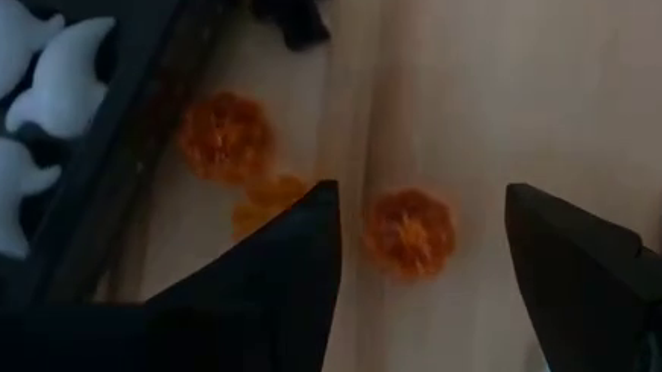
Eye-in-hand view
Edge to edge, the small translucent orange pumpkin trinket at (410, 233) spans 2.3 cm.
